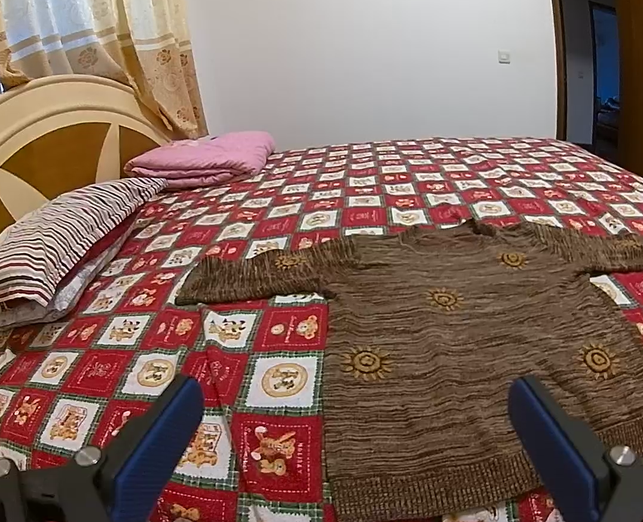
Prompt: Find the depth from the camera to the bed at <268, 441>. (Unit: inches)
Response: ~12.6 in.

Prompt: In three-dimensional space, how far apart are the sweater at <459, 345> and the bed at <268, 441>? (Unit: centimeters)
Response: ~23.4 cm.

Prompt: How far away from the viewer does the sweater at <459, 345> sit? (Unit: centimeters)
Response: ~38.7 cm.

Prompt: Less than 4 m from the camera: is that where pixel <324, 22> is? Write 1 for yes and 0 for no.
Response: 1

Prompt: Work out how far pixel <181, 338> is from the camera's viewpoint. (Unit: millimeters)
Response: ~466 mm.

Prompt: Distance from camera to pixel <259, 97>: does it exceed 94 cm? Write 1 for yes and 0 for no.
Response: 1

